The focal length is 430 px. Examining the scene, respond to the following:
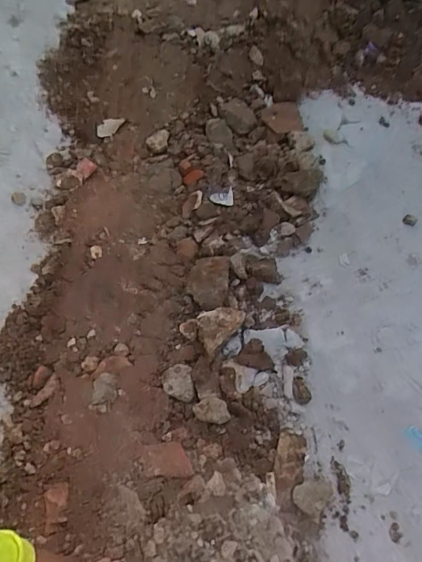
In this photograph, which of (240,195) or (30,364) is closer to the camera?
(30,364)

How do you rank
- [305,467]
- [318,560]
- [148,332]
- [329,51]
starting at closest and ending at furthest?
[318,560], [305,467], [148,332], [329,51]

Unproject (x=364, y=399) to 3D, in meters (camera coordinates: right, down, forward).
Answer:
(0.380, 0.294, 1.065)

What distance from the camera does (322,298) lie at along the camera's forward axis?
3.816 ft

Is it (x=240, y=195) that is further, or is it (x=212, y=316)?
(x=240, y=195)

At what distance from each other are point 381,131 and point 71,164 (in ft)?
3.295

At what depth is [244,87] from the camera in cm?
148.3

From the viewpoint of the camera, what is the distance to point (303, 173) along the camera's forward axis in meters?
1.303

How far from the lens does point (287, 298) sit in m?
1.171

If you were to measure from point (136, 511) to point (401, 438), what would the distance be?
2.061ft

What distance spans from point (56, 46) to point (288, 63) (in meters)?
0.824

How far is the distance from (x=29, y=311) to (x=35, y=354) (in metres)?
0.113

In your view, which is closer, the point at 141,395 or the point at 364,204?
the point at 141,395

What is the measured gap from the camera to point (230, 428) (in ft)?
3.324

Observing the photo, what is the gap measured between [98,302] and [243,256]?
414mm

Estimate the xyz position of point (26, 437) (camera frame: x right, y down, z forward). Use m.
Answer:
(-0.421, 0.358, 0.985)

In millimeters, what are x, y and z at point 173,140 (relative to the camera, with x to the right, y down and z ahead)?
(-122, -455, 1394)

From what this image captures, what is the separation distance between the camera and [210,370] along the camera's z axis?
3.499ft

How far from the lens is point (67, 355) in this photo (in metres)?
1.086

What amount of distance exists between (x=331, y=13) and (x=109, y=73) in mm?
868

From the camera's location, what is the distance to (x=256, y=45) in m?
1.562

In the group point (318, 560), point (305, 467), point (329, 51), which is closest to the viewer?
point (318, 560)

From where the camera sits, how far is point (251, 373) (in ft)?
3.522
